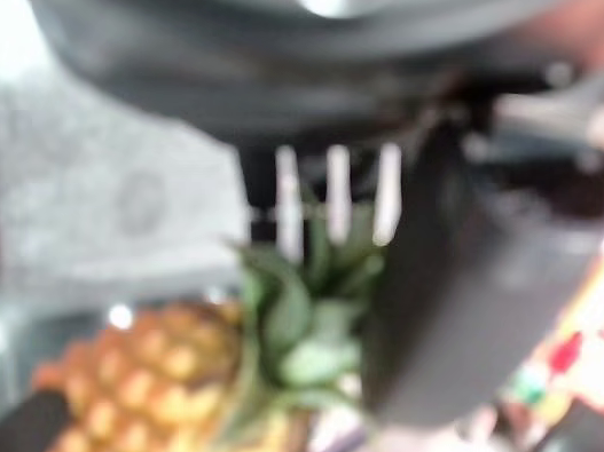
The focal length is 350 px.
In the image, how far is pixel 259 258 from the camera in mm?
122

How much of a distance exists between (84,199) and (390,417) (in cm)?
49.6

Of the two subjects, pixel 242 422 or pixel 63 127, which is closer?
pixel 242 422

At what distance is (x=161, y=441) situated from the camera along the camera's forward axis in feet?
0.337

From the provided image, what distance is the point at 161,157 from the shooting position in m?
0.509

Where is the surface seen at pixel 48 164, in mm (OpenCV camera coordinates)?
(-287, -69, 440)

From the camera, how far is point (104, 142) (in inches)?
18.15

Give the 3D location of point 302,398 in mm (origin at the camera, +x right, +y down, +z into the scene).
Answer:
(0, 61, 118)

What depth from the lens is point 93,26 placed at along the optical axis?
0.206 ft

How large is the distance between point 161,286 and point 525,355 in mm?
624

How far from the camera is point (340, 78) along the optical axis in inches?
2.62

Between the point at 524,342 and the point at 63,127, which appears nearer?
the point at 524,342

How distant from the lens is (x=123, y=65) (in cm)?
7.0

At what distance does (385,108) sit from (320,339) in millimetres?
76

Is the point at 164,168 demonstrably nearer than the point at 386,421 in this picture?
No

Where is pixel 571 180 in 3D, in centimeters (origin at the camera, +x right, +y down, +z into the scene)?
(4.7, -0.8, 5.7)

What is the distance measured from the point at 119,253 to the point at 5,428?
0.490 m

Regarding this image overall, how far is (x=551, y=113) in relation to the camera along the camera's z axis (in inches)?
2.48

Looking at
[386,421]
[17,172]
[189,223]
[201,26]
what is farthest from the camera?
[189,223]

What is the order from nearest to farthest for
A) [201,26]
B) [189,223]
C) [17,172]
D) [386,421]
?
[201,26] → [386,421] → [17,172] → [189,223]

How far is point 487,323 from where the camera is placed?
0.220 ft

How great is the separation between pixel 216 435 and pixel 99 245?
0.486 m

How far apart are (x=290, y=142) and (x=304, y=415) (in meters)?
0.099
